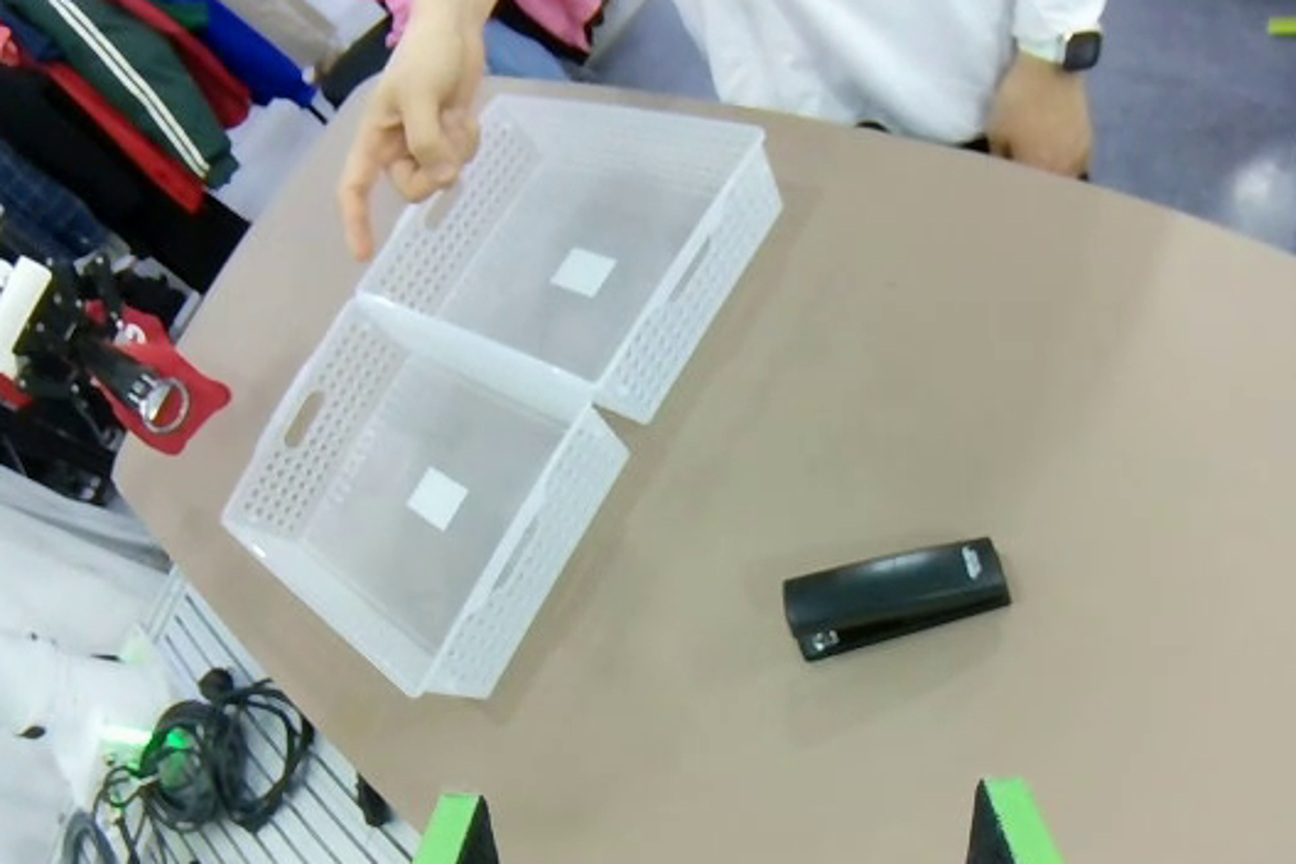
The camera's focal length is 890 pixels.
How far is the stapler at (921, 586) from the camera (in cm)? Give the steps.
Actual span: about 11.4 cm
Opposite edges: (788, 624), (1000, 564)
Apparent span = sqrt((1000 - 788)^2 + (624 - 564)^2) = 220 px
Depth = focal length * actual span / apparent span = 890 * 11.4 / 220 = 46.1 cm
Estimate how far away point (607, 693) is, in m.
0.543
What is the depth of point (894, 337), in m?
0.543
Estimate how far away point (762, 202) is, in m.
0.580
